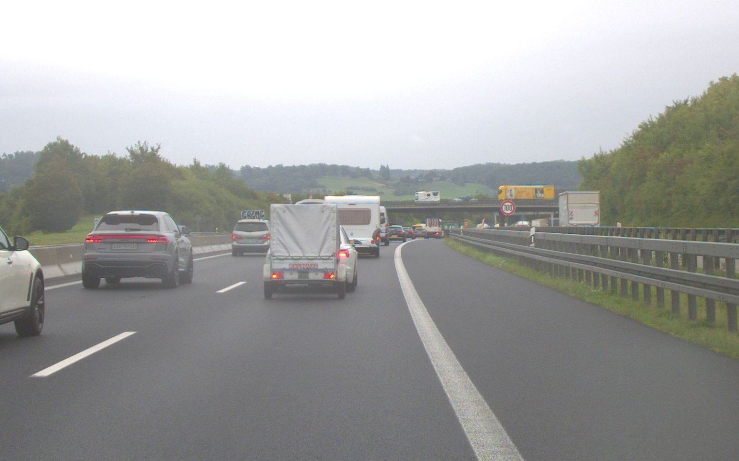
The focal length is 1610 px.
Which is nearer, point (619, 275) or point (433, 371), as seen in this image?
point (433, 371)

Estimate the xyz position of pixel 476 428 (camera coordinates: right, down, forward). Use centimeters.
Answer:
(77, 143, 1160)

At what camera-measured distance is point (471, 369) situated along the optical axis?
16135mm

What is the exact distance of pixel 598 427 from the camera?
1171cm

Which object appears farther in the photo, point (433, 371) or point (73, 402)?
point (433, 371)

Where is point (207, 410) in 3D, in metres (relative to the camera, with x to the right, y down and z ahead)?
(-1.30, 1.43, 12.82)

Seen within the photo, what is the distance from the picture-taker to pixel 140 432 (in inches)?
447

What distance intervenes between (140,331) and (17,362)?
4.54 metres

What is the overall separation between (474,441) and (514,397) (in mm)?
2501

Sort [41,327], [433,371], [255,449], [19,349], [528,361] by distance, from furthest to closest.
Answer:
1. [41,327]
2. [19,349]
3. [528,361]
4. [433,371]
5. [255,449]

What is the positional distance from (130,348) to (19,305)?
1.38 meters

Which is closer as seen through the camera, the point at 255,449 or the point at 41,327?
the point at 255,449

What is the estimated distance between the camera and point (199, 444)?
10774 mm

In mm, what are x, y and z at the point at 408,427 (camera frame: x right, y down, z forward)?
(282, 1409, 11516)

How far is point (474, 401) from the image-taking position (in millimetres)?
13330

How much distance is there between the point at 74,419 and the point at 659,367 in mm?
6680

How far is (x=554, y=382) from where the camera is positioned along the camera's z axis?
15044mm

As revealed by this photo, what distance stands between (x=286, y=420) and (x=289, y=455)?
1.83m

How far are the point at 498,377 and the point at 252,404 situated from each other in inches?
131

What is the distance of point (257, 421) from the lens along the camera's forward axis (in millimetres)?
11861

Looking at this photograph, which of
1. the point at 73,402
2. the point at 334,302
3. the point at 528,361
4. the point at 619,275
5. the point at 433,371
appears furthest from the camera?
the point at 619,275

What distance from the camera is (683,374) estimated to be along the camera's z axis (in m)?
15.7

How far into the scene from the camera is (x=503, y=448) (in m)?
10.7
